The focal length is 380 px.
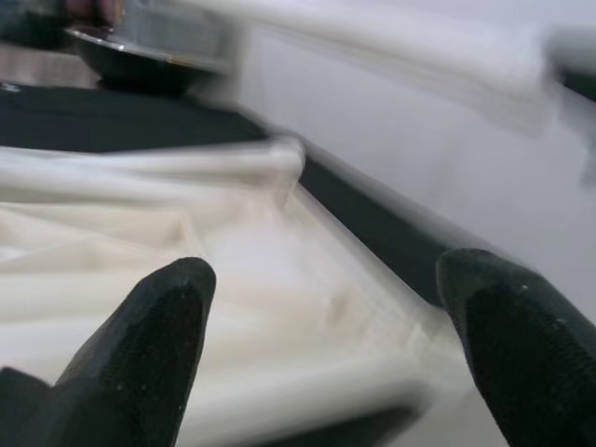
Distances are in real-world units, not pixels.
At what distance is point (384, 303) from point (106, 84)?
91.6 centimetres

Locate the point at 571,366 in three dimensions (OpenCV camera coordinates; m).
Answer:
(0.044, 0.023, 0.061)

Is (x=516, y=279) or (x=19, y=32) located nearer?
(x=516, y=279)

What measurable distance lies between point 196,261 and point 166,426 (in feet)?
0.126

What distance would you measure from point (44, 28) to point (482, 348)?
1290mm

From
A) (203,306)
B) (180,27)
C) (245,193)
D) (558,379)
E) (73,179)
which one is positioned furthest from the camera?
(180,27)

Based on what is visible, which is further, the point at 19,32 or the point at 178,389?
the point at 19,32

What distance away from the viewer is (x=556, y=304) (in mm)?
68

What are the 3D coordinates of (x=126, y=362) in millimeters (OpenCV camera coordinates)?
(-29, 22, 61)

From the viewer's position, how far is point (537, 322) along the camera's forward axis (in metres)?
0.068

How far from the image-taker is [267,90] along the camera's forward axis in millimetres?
908

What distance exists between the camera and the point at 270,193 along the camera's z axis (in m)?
0.449

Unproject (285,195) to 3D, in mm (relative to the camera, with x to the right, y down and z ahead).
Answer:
(-21, -37, 459)

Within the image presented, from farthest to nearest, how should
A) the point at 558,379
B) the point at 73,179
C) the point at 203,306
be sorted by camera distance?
the point at 73,179
the point at 203,306
the point at 558,379

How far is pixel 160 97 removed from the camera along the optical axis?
85.0 cm

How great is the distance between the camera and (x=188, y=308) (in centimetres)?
8.1

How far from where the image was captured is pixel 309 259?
14.43 inches

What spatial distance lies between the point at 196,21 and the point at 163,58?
12.4 centimetres

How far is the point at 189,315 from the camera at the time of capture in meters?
0.082

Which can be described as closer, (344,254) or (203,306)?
(203,306)

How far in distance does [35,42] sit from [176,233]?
103.1 centimetres

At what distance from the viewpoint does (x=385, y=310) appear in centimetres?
30.6
